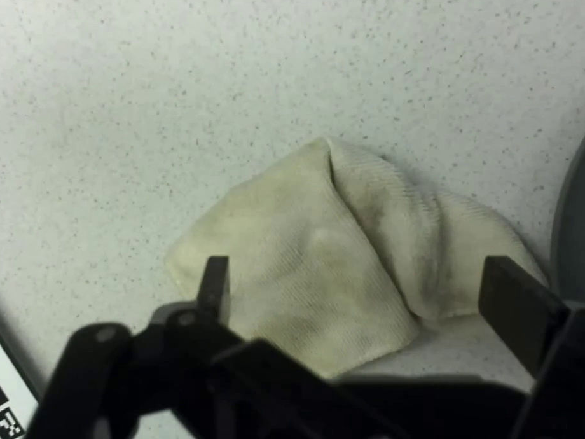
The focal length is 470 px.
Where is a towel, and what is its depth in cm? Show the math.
Position in the image: (358, 249)
Endpoints: (297, 150), (392, 351)
Size in the image = sqrt((392 - 297)^2 + (351 - 150)^2) = 222 px
Real size: about 12.9 cm
Depth = focal length * real size / size in the image = 470 * 12.9 / 222 = 27.3 cm
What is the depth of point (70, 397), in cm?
8.8
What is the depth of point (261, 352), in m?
0.095
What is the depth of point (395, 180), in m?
0.240
